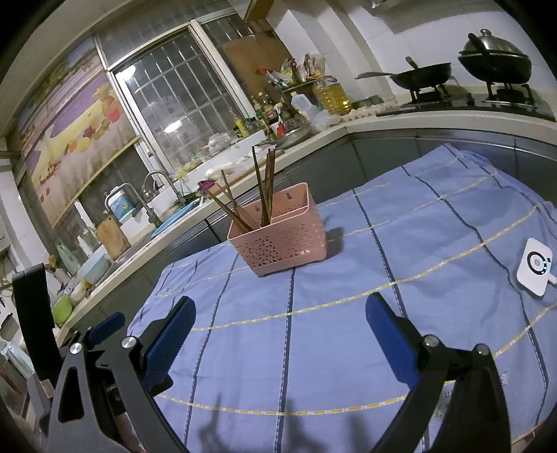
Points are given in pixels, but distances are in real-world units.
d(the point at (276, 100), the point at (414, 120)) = 37.5 in
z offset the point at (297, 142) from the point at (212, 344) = 26.2 in
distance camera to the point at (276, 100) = 46.6 in
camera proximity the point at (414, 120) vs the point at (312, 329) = the point at (312, 329)
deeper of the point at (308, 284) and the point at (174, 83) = the point at (174, 83)
